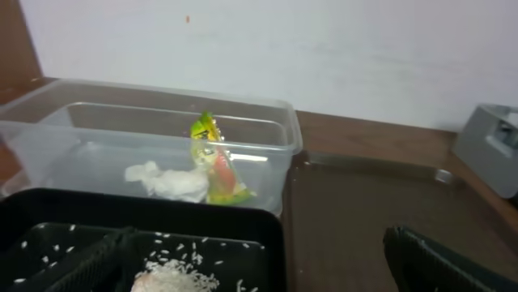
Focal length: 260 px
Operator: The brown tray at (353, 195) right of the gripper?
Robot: yes
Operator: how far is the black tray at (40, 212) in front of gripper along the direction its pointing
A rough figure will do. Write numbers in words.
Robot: fourteen centimetres
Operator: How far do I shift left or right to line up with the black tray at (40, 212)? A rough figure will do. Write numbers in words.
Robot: twenty-three centimetres to the left
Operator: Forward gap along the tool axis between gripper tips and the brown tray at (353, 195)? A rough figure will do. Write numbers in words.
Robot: twenty-three centimetres
